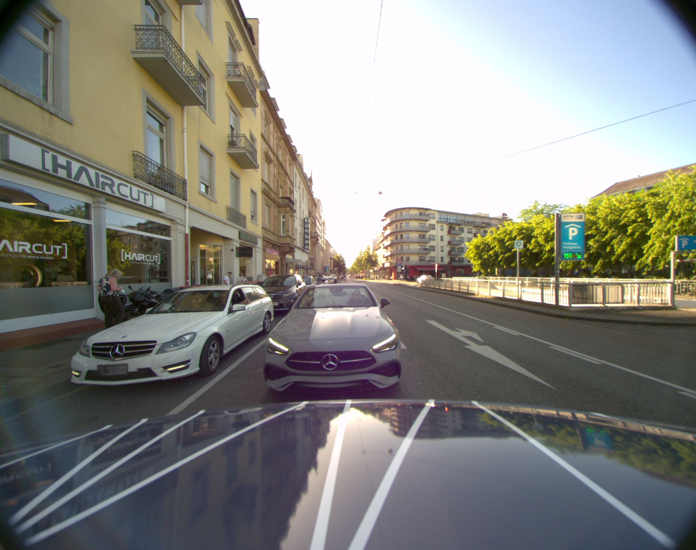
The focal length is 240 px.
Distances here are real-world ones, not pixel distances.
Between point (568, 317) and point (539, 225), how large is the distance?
2242 cm

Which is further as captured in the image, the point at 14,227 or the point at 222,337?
the point at 14,227

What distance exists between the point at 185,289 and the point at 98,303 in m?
3.85

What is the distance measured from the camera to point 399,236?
62.3m

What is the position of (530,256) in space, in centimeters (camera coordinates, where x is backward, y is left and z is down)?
(-2648, -1964, -230)

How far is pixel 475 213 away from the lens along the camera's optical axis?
3066 inches

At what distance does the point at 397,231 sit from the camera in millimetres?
61147

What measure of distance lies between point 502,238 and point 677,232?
53.2ft

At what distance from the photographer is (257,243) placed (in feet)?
58.8

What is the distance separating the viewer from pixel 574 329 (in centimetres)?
762

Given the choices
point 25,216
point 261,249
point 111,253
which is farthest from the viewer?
point 111,253

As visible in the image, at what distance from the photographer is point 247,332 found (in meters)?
5.41

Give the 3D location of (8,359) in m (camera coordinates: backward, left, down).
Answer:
(-4.73, 6.60, 1.59)

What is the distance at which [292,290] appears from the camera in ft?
33.0

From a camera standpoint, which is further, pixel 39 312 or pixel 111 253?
pixel 111 253

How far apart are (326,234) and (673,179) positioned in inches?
2780

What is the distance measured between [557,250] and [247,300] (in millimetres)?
12147

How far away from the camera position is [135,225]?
32.1 ft

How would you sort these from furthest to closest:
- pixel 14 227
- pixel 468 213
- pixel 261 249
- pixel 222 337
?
pixel 468 213
pixel 261 249
pixel 14 227
pixel 222 337

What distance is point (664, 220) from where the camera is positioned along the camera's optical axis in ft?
45.9

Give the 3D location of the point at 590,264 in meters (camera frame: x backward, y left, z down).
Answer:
(-20.00, -19.76, -1.12)

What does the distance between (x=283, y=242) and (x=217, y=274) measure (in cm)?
918
